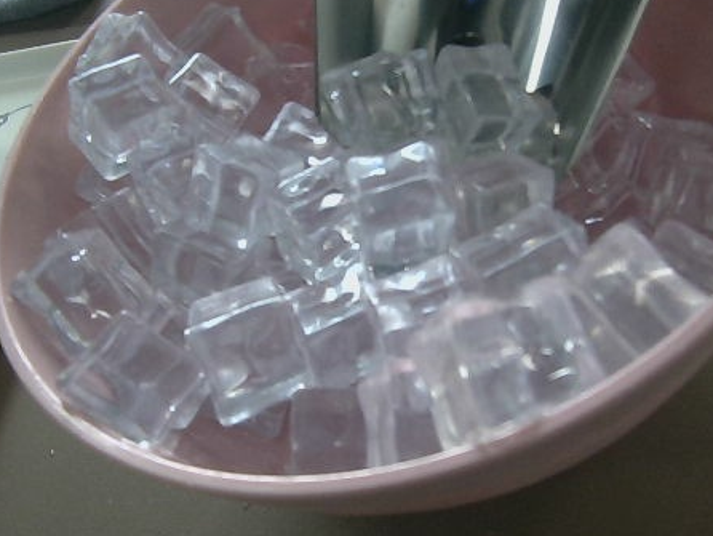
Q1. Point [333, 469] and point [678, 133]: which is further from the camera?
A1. Point [678, 133].

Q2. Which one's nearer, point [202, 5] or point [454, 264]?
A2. Point [454, 264].

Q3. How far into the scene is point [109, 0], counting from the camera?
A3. 42.3 cm.

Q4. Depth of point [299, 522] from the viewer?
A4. 22.4 cm.

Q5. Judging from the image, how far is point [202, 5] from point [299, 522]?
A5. 16.3 cm.

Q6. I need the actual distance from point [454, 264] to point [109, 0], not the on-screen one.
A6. 34.1 cm.

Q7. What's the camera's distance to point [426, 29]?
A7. 19.5 cm.

